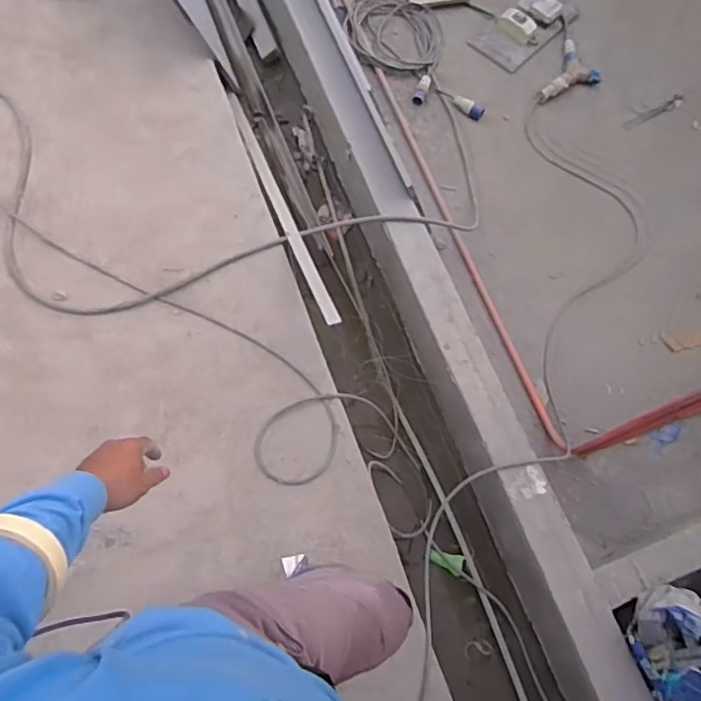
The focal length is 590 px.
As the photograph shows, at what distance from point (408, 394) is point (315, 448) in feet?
1.339

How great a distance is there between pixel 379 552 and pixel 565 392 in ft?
2.727

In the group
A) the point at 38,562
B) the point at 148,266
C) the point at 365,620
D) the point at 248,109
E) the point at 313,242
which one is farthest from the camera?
the point at 248,109

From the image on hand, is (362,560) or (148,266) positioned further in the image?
(148,266)

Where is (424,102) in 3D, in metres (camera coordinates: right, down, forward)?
(0.294, -0.980, 2.360)

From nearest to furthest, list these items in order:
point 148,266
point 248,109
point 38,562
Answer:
point 38,562
point 148,266
point 248,109

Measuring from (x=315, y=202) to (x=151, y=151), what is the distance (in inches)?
22.22

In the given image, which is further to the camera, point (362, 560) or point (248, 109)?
point (248, 109)

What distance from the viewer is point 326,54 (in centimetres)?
224.8

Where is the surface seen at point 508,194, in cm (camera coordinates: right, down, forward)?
(56.4, -55.4, 211.7)

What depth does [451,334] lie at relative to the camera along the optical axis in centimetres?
168.2

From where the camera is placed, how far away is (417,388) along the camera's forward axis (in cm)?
186.3

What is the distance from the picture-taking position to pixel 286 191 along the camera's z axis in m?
2.177

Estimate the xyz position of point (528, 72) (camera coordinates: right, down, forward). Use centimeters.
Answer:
(74.7, -116.0, 248.8)

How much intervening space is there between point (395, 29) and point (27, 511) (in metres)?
2.526

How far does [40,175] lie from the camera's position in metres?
1.860

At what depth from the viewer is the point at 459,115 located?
7.783 ft

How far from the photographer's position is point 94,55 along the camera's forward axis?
81.45 inches

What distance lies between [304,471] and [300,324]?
0.431 metres

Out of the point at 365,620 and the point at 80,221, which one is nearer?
the point at 365,620

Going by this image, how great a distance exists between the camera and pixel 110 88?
200.7cm

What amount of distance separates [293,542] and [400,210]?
1.034 metres

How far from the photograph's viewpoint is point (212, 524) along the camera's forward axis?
1498 mm
